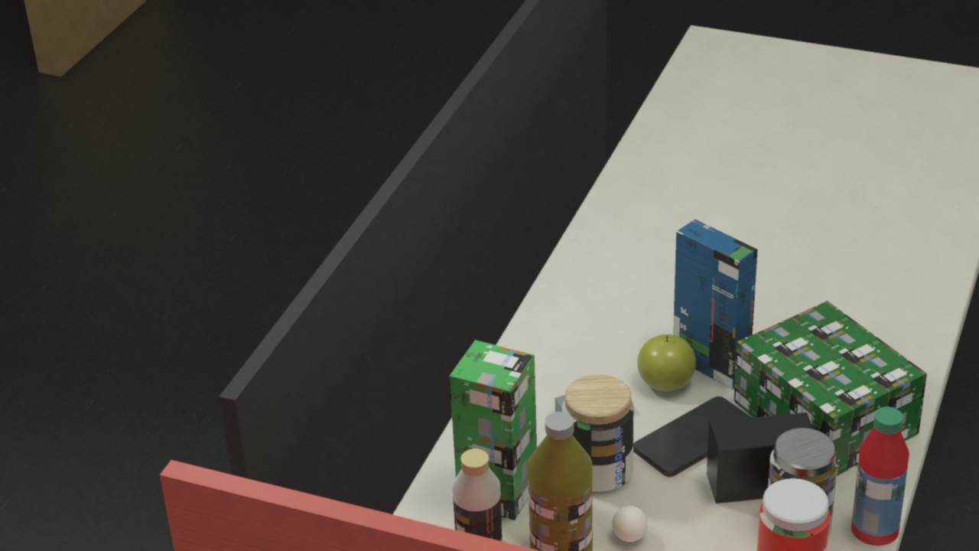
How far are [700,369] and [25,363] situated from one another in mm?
1834

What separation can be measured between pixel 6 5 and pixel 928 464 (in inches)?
112.43

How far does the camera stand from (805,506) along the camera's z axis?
1.908m

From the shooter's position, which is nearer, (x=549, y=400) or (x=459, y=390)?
(x=459, y=390)

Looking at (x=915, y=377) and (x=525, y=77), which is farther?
(x=525, y=77)

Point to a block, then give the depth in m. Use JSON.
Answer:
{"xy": [745, 454], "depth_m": 2.068}

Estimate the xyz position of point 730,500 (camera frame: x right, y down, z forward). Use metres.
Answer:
(0.276, 0.259, 2.108)

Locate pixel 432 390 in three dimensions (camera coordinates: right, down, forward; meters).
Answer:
(-0.081, 0.164, 2.621)

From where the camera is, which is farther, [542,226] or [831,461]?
[542,226]

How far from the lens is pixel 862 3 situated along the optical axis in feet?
15.725

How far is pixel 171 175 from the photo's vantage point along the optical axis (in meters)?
4.234

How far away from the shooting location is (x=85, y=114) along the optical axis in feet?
14.674

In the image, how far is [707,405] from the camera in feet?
7.342

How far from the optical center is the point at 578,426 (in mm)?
2076

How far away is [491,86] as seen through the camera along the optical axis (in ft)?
8.580

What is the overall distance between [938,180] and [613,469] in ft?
2.672

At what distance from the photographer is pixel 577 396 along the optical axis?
208.9cm

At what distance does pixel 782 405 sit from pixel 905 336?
274 mm
